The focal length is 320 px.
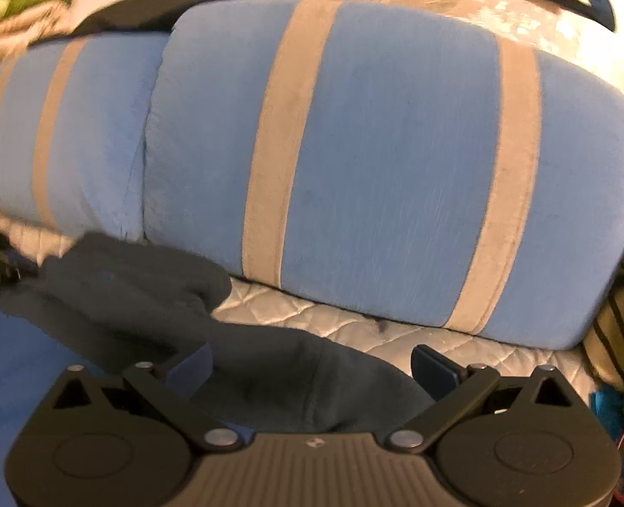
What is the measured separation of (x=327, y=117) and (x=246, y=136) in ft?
0.264

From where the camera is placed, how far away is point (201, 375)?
108 millimetres

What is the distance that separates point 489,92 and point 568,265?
18.8 centimetres

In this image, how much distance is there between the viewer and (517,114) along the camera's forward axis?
8.92 inches

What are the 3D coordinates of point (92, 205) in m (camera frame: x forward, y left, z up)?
(0.337, 0.286, 0.067)

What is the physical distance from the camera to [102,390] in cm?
6.8

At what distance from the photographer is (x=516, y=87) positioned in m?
0.223

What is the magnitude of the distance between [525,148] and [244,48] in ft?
0.949

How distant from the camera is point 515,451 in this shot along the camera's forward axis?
4.3 centimetres

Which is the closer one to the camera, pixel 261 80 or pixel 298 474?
pixel 298 474

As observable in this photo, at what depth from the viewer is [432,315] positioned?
0.993 feet

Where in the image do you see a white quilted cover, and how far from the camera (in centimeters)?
(315, 319), 32.8 centimeters

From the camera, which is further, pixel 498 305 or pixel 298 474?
pixel 498 305

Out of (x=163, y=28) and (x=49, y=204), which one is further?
(x=49, y=204)

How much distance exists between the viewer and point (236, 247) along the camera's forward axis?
32.4cm

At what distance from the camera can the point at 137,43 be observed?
30.8 centimetres

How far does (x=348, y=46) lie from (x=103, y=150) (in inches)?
12.26

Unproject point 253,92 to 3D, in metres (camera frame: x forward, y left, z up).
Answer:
(0.275, 0.056, 0.157)
